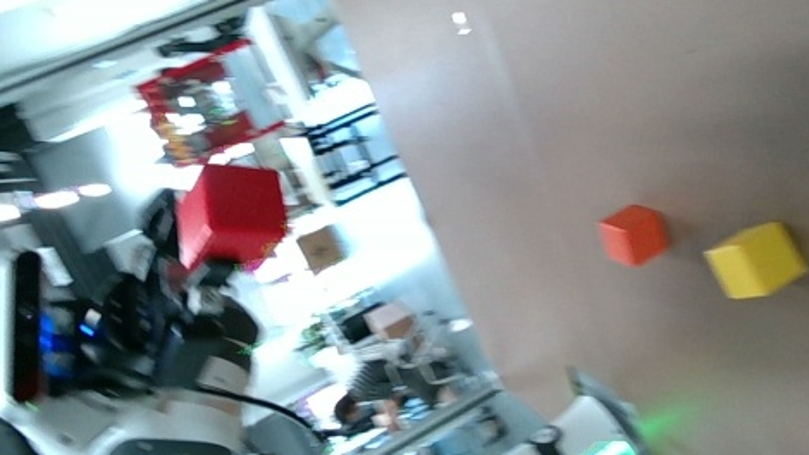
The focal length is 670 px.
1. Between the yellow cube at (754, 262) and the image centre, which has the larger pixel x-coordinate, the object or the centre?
the object
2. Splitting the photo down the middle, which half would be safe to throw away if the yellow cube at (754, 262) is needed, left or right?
left
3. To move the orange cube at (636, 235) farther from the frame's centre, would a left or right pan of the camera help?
left
